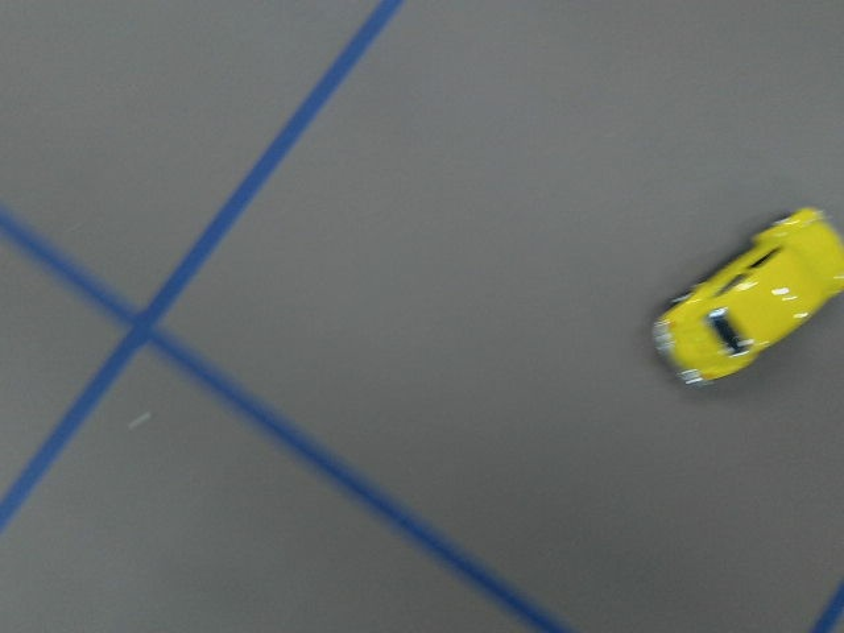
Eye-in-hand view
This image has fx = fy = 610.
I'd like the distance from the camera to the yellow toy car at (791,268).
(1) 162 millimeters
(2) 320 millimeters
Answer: 2
